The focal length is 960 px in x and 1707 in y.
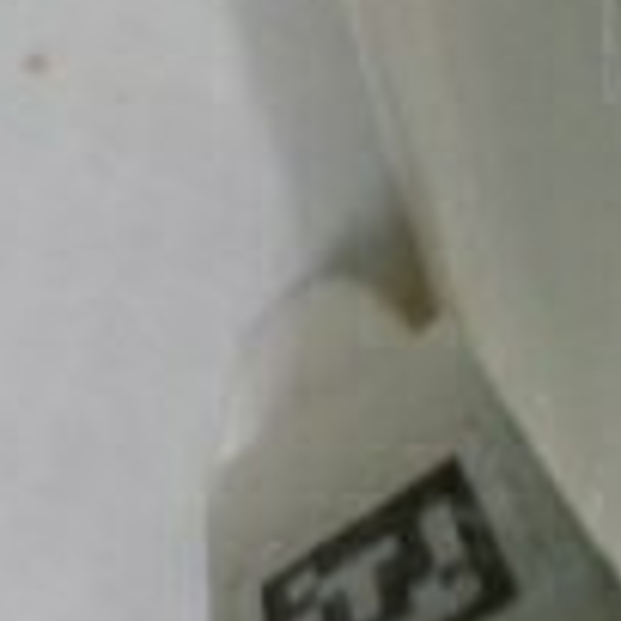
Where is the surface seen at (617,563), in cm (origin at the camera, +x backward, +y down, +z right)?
(-12.1, 1.8, 3.9)

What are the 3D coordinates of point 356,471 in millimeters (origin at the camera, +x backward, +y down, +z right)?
(-89, 8, 4)

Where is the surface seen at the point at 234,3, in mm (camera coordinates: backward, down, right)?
(-130, -23, -10)

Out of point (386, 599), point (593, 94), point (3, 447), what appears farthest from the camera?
point (3, 447)

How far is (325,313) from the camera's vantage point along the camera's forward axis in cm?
13.3

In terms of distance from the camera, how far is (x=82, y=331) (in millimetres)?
133

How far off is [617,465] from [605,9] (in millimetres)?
32

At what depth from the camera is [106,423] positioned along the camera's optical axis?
0.135 meters

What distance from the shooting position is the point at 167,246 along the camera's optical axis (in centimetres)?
13.3

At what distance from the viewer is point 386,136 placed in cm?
13.2

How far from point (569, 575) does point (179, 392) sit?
77 millimetres

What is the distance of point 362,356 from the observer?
5.08 inches

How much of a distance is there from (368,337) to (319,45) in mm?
23

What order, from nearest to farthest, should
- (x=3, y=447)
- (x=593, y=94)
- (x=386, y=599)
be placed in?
(x=386, y=599) < (x=593, y=94) < (x=3, y=447)

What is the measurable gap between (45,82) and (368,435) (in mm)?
58

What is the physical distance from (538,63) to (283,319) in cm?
4.2

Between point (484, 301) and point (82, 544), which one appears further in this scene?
point (82, 544)

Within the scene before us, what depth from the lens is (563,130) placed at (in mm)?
112

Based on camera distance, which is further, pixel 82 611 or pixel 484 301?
pixel 82 611

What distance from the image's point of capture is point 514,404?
11.6 centimetres

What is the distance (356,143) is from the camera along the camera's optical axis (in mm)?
134

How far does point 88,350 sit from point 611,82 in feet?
0.235
